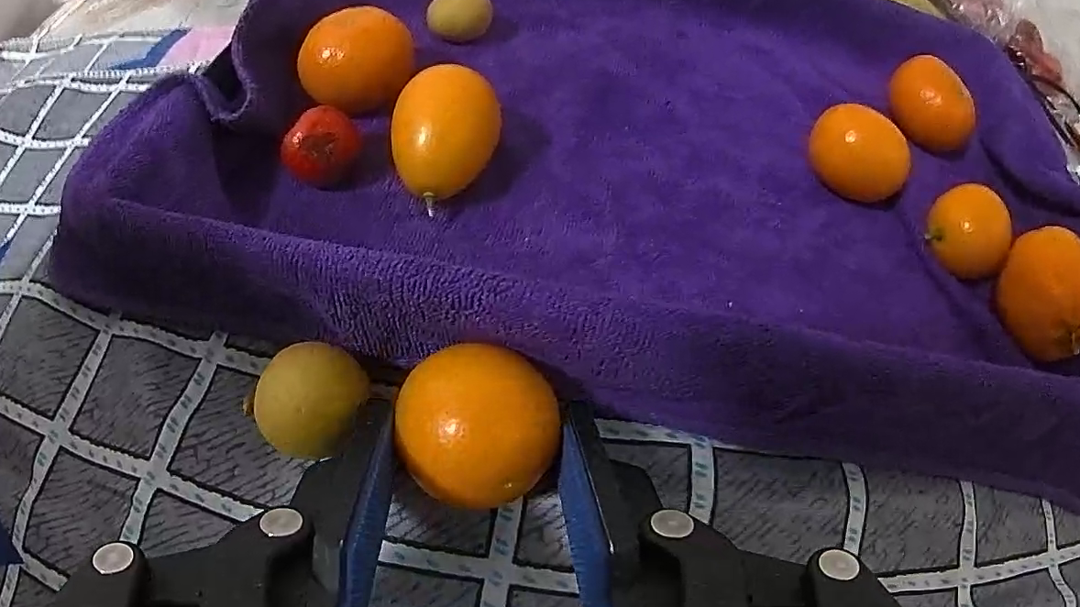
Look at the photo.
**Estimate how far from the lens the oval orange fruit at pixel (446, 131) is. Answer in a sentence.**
The oval orange fruit at pixel (446, 131) appears at a camera distance of 14.9 cm.

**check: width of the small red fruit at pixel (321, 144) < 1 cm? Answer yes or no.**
No

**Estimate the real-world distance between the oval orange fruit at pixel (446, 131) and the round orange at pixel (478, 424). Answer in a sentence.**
The 3D distance between the oval orange fruit at pixel (446, 131) and the round orange at pixel (478, 424) comes to 8.2 cm.

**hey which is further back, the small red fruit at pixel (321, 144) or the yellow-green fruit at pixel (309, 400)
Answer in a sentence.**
Seen from the camera, of the small red fruit at pixel (321, 144) and the yellow-green fruit at pixel (309, 400) the further one is the small red fruit.

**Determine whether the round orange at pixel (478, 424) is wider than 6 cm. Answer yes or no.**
No

